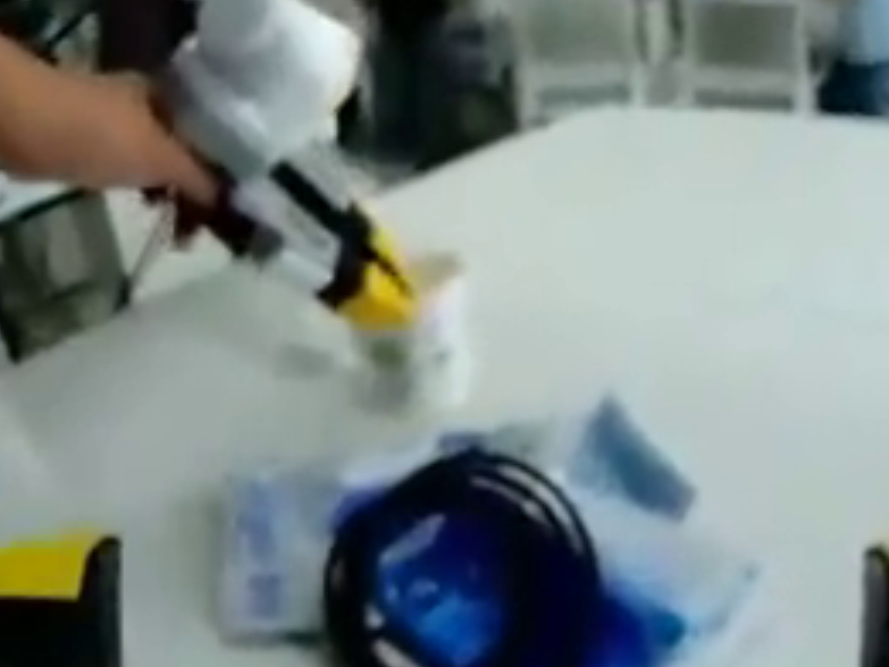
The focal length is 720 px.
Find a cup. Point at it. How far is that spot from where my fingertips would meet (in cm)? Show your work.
Where the fingertips would meet: at (537, 528), depth ≈ 12.8 cm
Cup: at (420, 365), depth ≈ 42.0 cm
Forward = object depth - fingertip depth = 42.0 - 12.8 = 29.2 cm
Right of the fingertips ≈ -4.5 cm
Down from the fingertips ≈ 2.3 cm
Straight-line distance = √(forward² + right² + down²) = √(29.2² + (-4.5)² + 2.3²) = 29.6 cm
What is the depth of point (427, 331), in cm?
41.1
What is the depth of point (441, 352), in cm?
42.1
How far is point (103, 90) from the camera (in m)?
0.278
